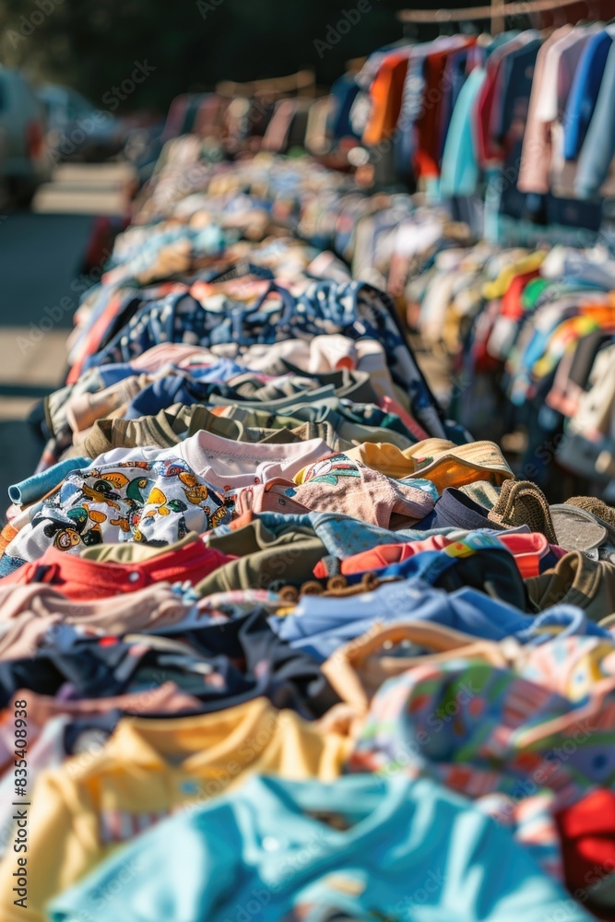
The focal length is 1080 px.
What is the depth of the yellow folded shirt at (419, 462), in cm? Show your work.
Opposite edges: (345, 455), (503, 455)
Actual size ≈ 33.4 cm
Size in the image = 503 - 345 = 158 px
Distance = focal length * actual size / size in the image = 1080 * 33.4 / 158 = 228.3 cm
